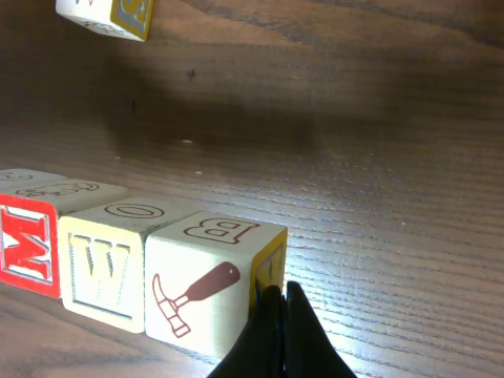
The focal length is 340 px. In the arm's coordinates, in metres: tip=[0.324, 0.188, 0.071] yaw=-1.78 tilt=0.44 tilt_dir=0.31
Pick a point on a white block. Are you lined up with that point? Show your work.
White block: at (197, 294)
Spot straight below the gripper: (309, 249)
Error right in the picture ≈ -0.016 m
Error up in the picture ≈ 0.008 m, ignoring height (the point only appears below the landing spot because of the viewpoint)
Picture right, in the arm's axes = (cos(yaw), sin(yaw)) = (cos(-1.78), sin(-1.78)) = (-0.208, -0.978)
Picture up, in the arm's axes = (-sin(yaw), cos(yaw)) = (0.978, -0.208)
Move = error right × picture right + error up × picture up = -0.016 × (-0.208, -0.978) + 0.008 × (0.978, -0.208) = (0.011, 0.014) m
Goal = tip + move = (0.324, 0.188) + (0.011, 0.014) = (0.335, 0.202) m
Length of the move = √(0.011² + 0.014²) = 0.018 m
Lined up (within 0.02 m)? 0.018 < 0.02, so yes
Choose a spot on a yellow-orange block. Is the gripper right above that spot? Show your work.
Yellow-orange block: at (103, 268)
Spot straight below the gripper: (309, 249)
Error right in the picture ≈ -0.045 m
Error up in the picture ≈ 0.012 m, ignoring height (the point only appears below the landing spot because of the viewpoint)
Picture right, in the arm's axes = (cos(yaw), sin(yaw)) = (cos(-1.78), sin(-1.78)) = (-0.208, -0.978)
Picture up, in the arm's axes = (-sin(yaw), cos(yaw)) = (0.978, -0.208)
Move = error right × picture right + error up × picture up = -0.045 × (-0.208, -0.978) + 0.012 × (0.978, -0.208) = (0.021, 0.042) m
Goal = tip + move = (0.324, 0.188) + (0.021, 0.042) = (0.345, 0.230) m
Length of the move = √(0.021² + 0.042²) = 0.047 m
Lined up (within 0.02 m)? 0.047 ≥ 0.02, so no
